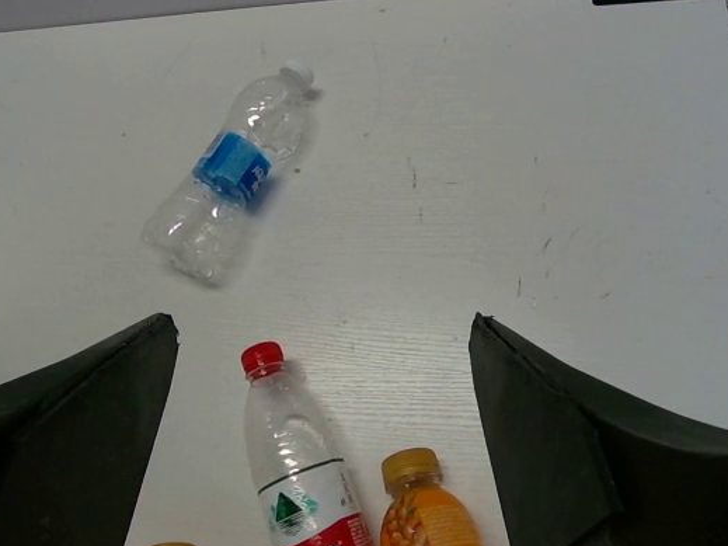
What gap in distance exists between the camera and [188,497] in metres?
0.42

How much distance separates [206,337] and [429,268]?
199 millimetres

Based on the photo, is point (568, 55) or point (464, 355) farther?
point (568, 55)

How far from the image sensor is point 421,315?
1.460ft

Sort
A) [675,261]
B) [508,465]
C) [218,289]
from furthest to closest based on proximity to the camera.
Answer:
[218,289]
[675,261]
[508,465]

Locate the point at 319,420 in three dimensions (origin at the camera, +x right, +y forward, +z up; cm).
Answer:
(-3.3, 39.6, -10.6)

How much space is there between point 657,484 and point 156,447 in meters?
0.44

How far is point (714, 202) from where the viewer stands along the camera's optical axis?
437 millimetres

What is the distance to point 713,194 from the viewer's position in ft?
1.44

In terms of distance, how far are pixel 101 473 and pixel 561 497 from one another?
0.08m

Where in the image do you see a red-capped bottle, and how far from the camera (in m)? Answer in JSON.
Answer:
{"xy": [305, 497], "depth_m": 0.351}

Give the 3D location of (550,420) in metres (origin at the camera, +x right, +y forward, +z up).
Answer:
(0.032, 0.096, -0.026)

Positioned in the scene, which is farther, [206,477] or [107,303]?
[107,303]

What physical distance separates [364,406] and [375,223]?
15.7 cm

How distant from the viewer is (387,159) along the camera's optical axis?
505mm

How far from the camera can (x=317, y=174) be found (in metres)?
0.51

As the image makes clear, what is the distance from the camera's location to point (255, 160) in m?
0.48

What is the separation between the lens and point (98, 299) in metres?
0.50

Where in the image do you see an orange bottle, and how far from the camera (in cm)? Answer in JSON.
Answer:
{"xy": [436, 539], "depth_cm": 32.9}
